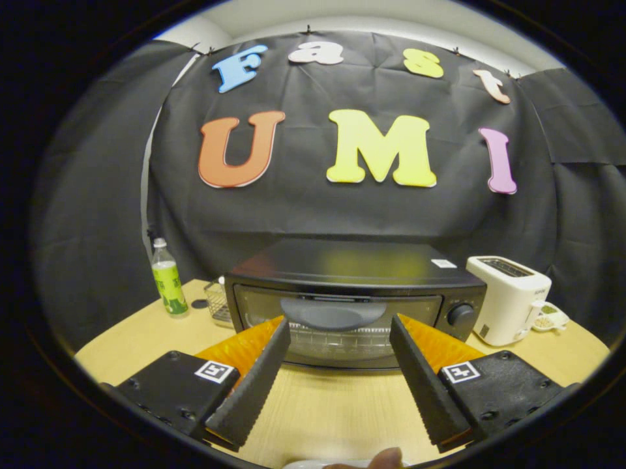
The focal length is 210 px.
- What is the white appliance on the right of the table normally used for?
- It is normally used for toasting slices of bread.
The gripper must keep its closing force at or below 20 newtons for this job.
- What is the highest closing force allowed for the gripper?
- The highest closing force allowed is 20 newtons.
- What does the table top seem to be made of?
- It seems to be made of light-coloured wood or a wood-look laminate.
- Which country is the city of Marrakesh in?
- Marrakesh is in Morocco.
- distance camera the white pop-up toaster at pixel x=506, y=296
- About 23.3 cm
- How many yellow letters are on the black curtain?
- There are two yellow letters on the curtain.
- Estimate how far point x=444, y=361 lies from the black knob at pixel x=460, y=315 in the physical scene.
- About 16.1 cm
